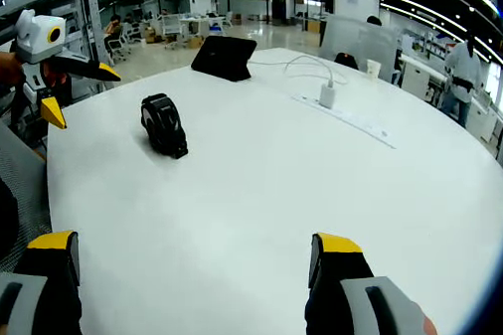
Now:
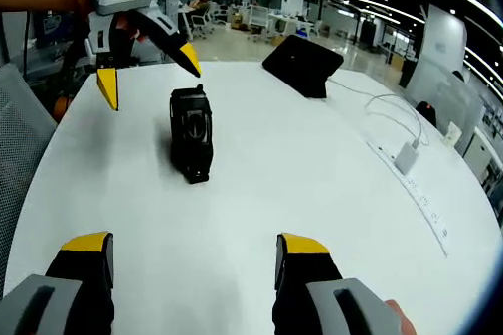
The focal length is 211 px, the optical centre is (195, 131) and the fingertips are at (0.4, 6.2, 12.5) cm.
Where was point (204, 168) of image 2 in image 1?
[183, 144]
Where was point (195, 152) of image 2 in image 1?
[174, 134]
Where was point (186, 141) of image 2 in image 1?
[166, 129]
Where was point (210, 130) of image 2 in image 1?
[178, 118]
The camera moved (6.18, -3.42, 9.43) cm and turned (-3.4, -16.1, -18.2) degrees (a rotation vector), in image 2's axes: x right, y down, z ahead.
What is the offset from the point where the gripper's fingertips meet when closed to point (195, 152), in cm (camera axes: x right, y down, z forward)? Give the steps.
In image 1: (174, 134)
Lens distortion: small
Without the rotation = (174, 134) rotated by (3.4, 16.1, 18.2) degrees = (235, 124)
Disparity in x = 235 - 195 = 40 px
Pixels from centre = 235 - 195 = 40 px
Depth = (focal length × move right - pixels from centre × move ahead) / disparity = (211 × 6.18 - 40 × 9.43) / 40 = (1303.98 - 377.2) / 40 = 926.78 / 40 = 23.2 cm
Right of the camera = (x - centre x) × depth / focal length = (195 - 195) × 23.2 / 211 = 0.0 cm
Down from the camera = (y - centre y) × depth / focal length = (152 - 131) × 23.2 / 211 = 2.3 cm
Offset = (right, down, depth) - fingertips = (0.0, 2.3, 23.2) - (0.4, 6.2, 12.5) = (-0.4, -3.9, 10.7) cm
If I closed now, would that point be between the fingertips? no
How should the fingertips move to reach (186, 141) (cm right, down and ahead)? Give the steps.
In image 1: (166, 129)
Lens distortion: small
Without the rotation = (166, 129) rotated by (3.4, 16.1, 18.2) degrees = (229, 117)
Disparity in x = 229 - 186 = 43 px
Pixels from centre = 229 - 195 = 34 px
Depth = (focal length × move right - pixels from centre × move ahead) / disparity = (211 × 6.18 - 34 × 9.43) / 43 = (1303.98 - 320.62) / 43 = 983.36 / 43 = 22.9 cm
Right of the camera = (x - centre x) × depth / focal length = (186 - 195) × 22.9 / 211 = -1.0 cm
Down from the camera = (y - centre y) × depth / focal length = (141 - 131) × 22.9 / 211 = 1.1 cm
Offset = (right, down, depth) - fingertips = (-1.0, 1.1, 22.9) - (0.4, 6.2, 12.5) = (-1.4, -5.1, 10.4) cm
If I closed now, would that point be between the fingertips? no
